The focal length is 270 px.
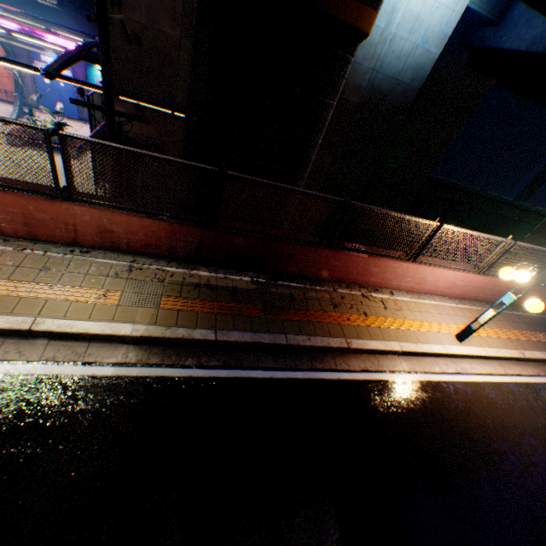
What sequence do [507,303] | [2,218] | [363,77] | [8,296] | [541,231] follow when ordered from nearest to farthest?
[8,296]
[2,218]
[507,303]
[541,231]
[363,77]

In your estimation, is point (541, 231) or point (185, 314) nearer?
point (185, 314)

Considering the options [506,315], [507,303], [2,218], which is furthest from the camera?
[506,315]

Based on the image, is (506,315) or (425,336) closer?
(425,336)

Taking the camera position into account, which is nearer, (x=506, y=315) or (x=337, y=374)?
(x=337, y=374)

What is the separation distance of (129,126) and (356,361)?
50.1 feet

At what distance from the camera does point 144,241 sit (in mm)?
5586

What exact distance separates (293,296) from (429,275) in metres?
4.05

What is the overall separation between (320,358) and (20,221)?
6.17 m

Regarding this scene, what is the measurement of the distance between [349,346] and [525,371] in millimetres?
5416

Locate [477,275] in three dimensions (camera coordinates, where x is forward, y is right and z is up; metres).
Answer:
(7.88, 5.90, -0.06)

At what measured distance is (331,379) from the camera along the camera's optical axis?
5.27 metres

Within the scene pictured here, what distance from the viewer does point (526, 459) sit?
17.3ft

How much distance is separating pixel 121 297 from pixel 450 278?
829cm

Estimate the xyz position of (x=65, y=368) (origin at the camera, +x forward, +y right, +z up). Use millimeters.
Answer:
(4020, -3059, -1413)

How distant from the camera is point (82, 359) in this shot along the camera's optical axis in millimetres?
4172

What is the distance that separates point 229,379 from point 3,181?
490cm

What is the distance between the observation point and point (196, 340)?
483 centimetres

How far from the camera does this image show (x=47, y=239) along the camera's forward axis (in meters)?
5.25

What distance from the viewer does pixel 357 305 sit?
22.4 ft

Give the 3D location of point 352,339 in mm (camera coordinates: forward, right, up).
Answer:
(5934, 1734, -1437)

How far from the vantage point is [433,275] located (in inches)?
299

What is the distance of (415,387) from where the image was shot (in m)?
5.75
